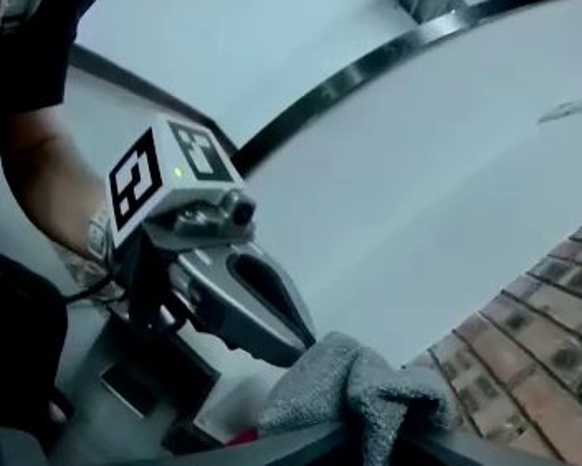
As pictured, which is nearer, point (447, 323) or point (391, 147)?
point (447, 323)

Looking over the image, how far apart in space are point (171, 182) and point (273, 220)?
0.440m

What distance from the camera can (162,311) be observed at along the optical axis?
0.184 metres

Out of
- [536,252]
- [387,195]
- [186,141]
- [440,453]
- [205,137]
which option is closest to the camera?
[440,453]

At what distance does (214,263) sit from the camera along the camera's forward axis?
0.168 metres

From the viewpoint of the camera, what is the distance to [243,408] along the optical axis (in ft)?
1.536

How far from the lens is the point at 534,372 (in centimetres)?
16.5

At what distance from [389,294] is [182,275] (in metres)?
0.351

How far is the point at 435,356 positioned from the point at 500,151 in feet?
1.552

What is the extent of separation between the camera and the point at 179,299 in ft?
0.536

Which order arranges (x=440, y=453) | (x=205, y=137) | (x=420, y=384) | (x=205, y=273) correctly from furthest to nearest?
(x=205, y=137)
(x=205, y=273)
(x=420, y=384)
(x=440, y=453)

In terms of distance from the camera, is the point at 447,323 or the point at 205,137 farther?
the point at 447,323

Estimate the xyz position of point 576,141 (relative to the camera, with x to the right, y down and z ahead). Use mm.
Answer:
(567, -255, 316)

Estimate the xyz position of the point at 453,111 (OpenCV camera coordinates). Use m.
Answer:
(0.329, -0.291, 0.468)

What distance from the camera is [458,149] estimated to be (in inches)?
18.19

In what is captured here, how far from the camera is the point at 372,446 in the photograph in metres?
0.065

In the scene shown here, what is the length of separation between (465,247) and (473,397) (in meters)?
0.261

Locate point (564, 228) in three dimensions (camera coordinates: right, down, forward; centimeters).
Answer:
(49.2, -4.5, 29.1)

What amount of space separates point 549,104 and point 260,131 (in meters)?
0.690

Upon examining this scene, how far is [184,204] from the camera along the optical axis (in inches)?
6.49

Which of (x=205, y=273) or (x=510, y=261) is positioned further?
(x=510, y=261)

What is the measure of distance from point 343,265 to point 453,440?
1.563ft

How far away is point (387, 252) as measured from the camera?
431mm
